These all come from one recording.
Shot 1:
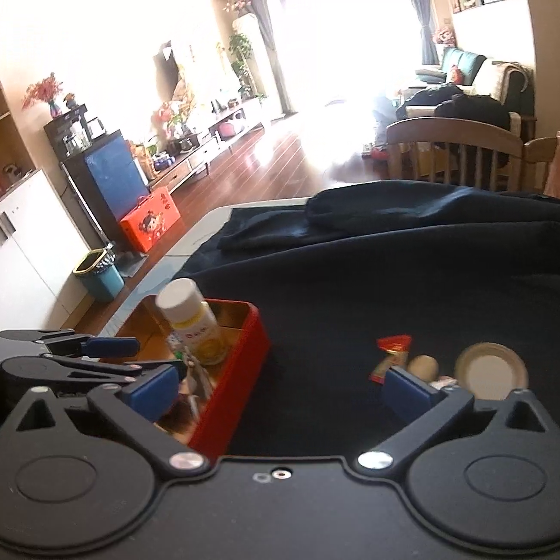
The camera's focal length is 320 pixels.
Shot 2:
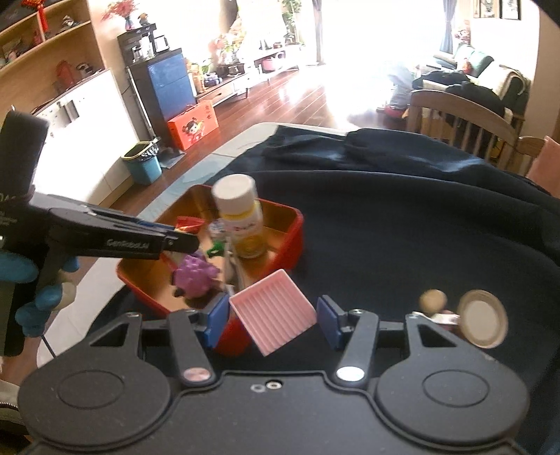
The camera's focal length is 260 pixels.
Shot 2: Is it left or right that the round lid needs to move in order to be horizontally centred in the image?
left
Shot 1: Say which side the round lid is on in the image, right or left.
left
